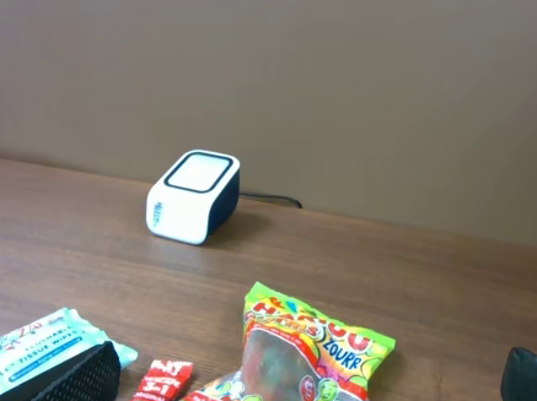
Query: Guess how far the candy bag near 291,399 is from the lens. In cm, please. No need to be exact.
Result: Estimated at 27 centimetres.
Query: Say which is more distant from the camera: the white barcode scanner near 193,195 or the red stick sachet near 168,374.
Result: I'd go with the white barcode scanner.
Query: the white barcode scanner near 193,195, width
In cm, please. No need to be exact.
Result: Looks like 11 centimetres.
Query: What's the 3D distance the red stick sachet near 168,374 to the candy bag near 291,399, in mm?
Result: approx 102 millimetres
